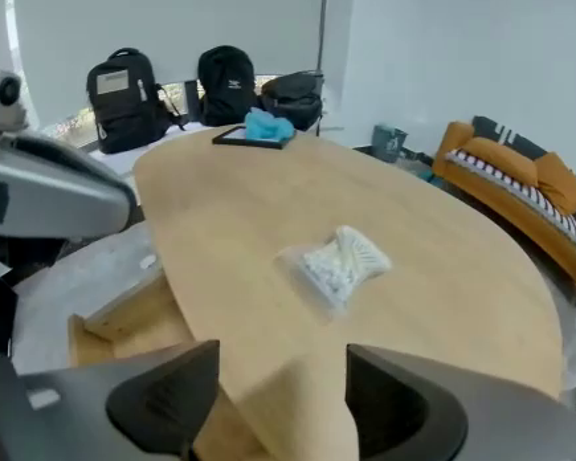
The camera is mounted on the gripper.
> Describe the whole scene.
A gripper looks out over a light wooden table with a rounded edge, where a clear packet with white contents lies near the middle and a blue item sits on a dark flat object at the far end. Dark backpacks stand in the background on the left, and an orange sofa with cushions is on the right. An open wooden drawer can be seen below the table's left side.
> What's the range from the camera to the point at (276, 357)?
Around 14.1 cm
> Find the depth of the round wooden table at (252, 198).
Around 31.2 cm
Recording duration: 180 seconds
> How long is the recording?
180 seconds
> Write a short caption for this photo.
Small clear packet on a wooden table
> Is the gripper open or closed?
Open
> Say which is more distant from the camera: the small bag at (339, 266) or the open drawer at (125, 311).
The open drawer
